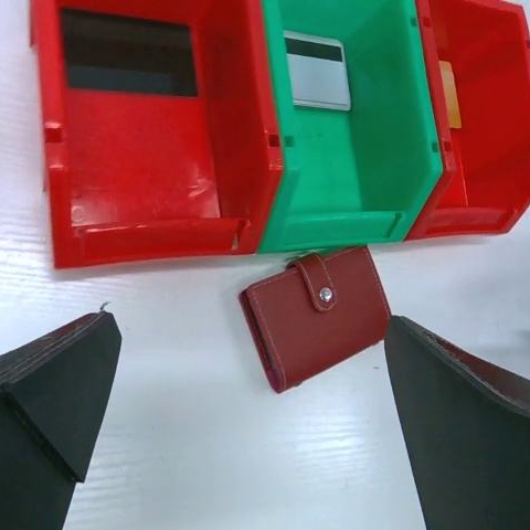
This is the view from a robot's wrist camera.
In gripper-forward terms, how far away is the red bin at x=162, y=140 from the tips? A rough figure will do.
The forward distance from the fingertips along the gripper's pointing direction to the red bin at x=162, y=140 is 18 cm.

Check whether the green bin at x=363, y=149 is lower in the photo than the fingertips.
No.

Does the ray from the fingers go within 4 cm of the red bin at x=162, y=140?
No

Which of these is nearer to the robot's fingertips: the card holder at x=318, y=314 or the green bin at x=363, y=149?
The jaws are nearer to one of the card holder and the green bin at x=363, y=149, namely the card holder.

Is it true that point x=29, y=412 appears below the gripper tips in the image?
Yes.

